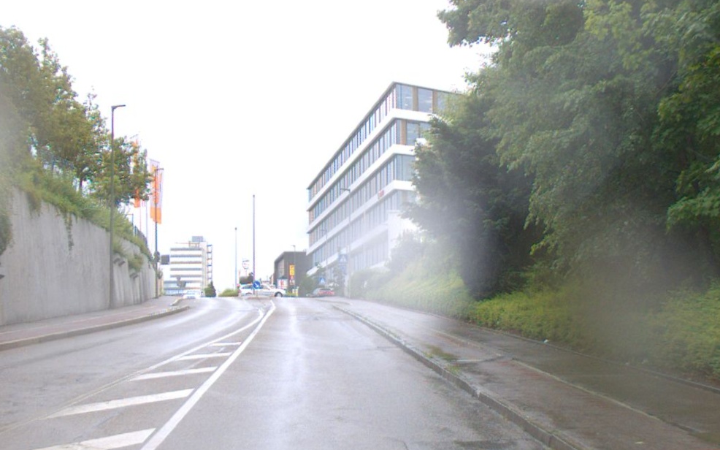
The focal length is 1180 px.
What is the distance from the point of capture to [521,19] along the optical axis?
89.4 feet

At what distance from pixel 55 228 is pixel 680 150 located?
24286 millimetres

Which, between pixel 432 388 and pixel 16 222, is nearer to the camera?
pixel 432 388

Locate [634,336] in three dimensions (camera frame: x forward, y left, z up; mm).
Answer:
(19156, -4475, -1733)

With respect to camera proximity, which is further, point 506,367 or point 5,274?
point 5,274

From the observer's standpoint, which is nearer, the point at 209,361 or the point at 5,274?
the point at 209,361

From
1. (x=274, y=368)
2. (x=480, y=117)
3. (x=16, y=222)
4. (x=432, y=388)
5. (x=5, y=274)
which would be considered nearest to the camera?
(x=432, y=388)

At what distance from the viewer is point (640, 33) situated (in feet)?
67.8

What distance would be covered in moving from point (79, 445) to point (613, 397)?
644 centimetres

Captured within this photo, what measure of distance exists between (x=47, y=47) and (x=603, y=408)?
4067 cm

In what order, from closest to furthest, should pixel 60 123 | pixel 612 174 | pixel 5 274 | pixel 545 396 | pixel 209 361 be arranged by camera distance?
pixel 545 396 < pixel 209 361 < pixel 612 174 < pixel 5 274 < pixel 60 123

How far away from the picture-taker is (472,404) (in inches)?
571

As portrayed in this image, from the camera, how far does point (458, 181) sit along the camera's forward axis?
36.7 m

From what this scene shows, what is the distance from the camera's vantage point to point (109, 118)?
5443 centimetres

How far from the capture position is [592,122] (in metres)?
21.8

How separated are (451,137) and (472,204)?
3103 millimetres

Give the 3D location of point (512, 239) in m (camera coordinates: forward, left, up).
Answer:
(37.38, -4.85, -0.46)

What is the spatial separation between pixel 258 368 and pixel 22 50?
29881 millimetres

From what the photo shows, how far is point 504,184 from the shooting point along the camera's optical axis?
37666mm

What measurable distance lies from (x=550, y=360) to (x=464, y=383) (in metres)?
3.35

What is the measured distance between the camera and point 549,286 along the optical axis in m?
32.6

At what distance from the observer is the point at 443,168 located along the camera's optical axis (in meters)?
37.6

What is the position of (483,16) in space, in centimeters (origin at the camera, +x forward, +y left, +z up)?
(2742, -284, 458)
